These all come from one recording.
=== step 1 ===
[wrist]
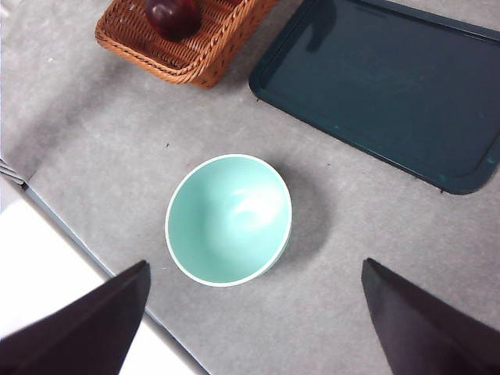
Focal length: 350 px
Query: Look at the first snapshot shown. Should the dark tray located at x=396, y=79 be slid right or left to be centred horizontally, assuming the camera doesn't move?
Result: left
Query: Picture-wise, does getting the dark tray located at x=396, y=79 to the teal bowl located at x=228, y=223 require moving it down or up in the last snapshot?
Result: down
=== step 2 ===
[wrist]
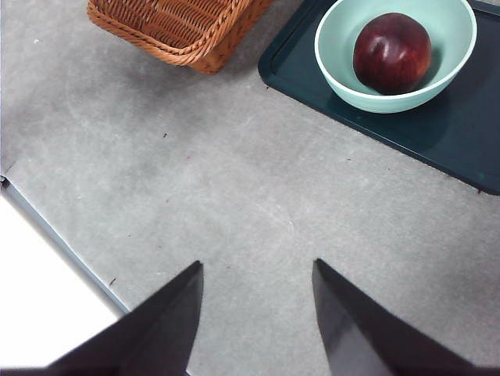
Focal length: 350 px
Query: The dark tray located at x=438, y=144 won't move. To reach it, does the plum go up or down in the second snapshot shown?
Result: down
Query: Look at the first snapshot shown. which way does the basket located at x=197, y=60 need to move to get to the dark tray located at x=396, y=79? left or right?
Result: right
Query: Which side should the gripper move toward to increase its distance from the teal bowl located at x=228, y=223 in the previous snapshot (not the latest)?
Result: right
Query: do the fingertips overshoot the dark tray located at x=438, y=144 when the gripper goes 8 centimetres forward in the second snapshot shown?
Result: nope
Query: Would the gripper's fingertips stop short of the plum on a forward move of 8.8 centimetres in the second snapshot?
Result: yep
